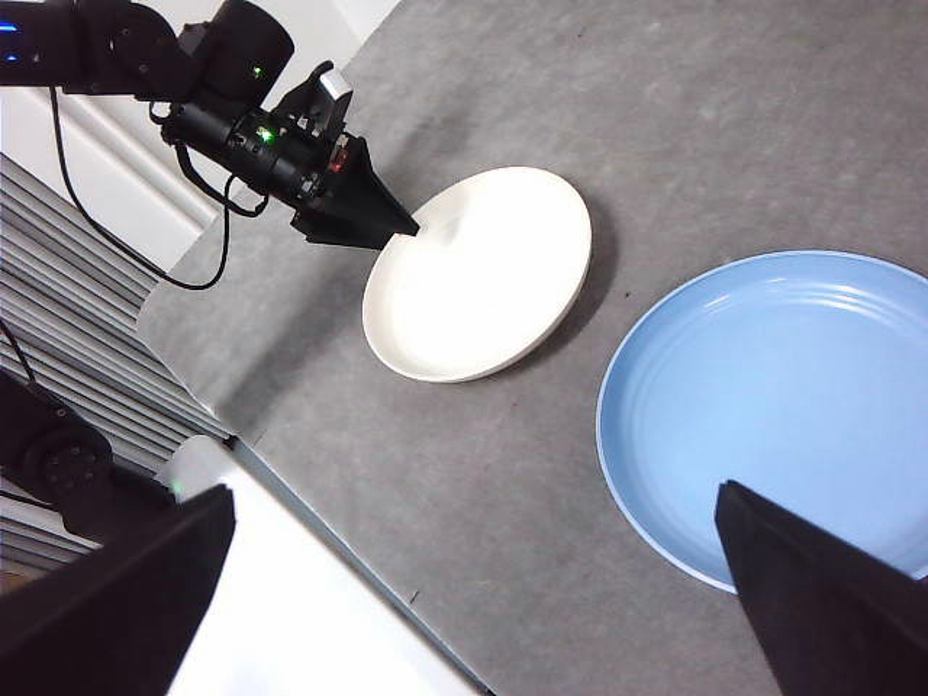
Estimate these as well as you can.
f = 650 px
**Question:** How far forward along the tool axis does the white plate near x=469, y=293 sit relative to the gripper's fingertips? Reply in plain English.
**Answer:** Roughly 40.1 cm ahead of the tips.

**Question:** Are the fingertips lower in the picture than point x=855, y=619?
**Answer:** No.

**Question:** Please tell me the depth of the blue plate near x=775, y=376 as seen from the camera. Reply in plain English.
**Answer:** About 37.2 cm.

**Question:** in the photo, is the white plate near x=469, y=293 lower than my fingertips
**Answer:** No.

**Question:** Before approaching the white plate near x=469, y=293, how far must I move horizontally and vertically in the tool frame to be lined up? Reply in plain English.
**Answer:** The sideways and vertical offset from the gripper's axis to the white plate near x=469, y=293 is 0.5 cm left and 7.8 cm down.

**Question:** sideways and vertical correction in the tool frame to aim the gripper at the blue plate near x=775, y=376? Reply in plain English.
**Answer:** The in-plane displacement from the gripper axis to the blue plate near x=775, y=376 amounts to 16.9 cm right and 7.8 cm down.

